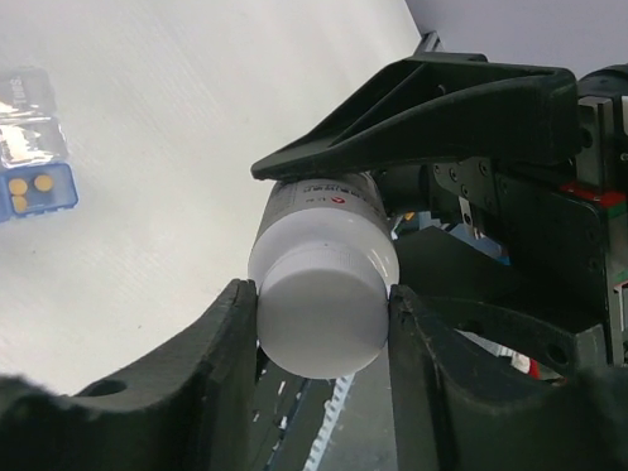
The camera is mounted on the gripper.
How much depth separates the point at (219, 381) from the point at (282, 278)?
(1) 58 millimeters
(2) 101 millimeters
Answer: 1
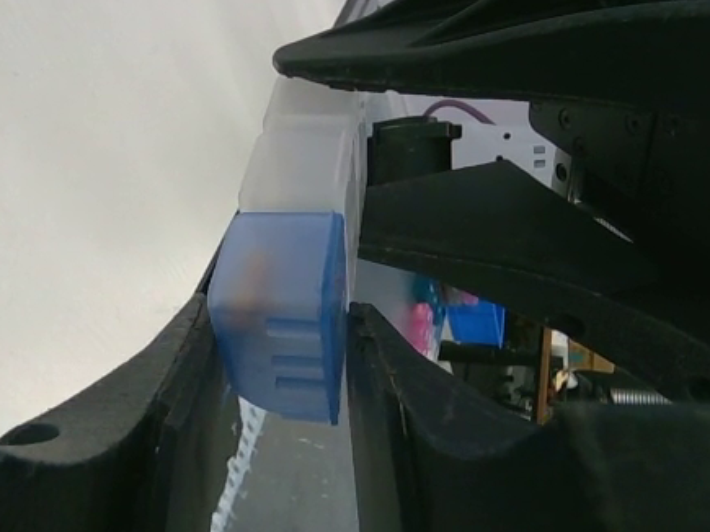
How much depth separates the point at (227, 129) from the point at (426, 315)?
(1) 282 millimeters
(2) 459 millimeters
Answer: 2
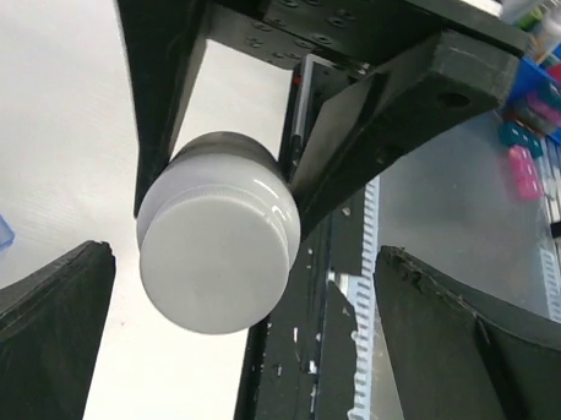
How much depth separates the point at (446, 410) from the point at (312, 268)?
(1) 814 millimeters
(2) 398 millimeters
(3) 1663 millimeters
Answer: 2
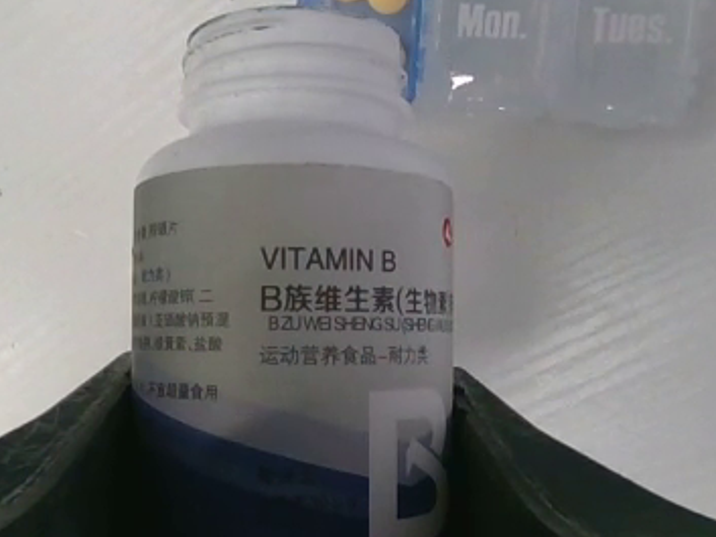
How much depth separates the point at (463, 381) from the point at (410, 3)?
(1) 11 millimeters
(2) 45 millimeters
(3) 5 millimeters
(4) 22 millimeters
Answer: 2
